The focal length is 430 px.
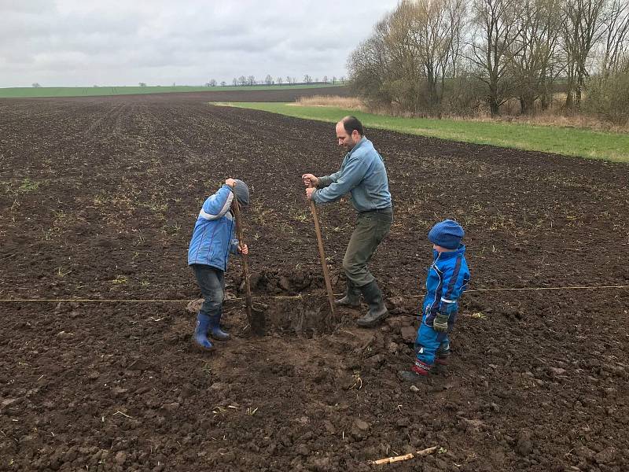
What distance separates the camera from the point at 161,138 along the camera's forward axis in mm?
22344

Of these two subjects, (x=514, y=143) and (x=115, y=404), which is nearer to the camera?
(x=115, y=404)

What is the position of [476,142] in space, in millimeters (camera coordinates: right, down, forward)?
(8254, -4759, 21844)

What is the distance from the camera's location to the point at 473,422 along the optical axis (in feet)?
11.5

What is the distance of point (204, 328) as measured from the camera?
457cm

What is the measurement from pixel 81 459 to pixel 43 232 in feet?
20.2

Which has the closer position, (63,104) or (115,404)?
(115,404)

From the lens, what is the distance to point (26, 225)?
8.35 metres

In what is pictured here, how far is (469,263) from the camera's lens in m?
6.91

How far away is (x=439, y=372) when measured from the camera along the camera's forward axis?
4160 mm

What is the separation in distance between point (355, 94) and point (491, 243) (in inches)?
1778

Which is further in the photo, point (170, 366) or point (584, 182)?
point (584, 182)

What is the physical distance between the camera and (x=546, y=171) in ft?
46.6

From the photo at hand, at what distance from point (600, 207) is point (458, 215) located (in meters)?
3.59

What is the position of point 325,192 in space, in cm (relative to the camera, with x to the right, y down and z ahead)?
(13, -48, 471)

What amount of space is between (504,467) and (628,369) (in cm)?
204

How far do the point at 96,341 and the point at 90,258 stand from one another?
106 inches

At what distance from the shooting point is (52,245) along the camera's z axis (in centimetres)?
736

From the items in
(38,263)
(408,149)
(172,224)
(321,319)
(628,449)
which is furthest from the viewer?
(408,149)

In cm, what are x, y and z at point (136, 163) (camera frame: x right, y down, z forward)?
(-639, -261, 1534)

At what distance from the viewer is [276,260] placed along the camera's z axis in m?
6.96

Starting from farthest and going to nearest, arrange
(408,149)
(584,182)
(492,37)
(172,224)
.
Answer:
(492,37)
(408,149)
(584,182)
(172,224)

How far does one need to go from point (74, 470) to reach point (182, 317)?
2.27m
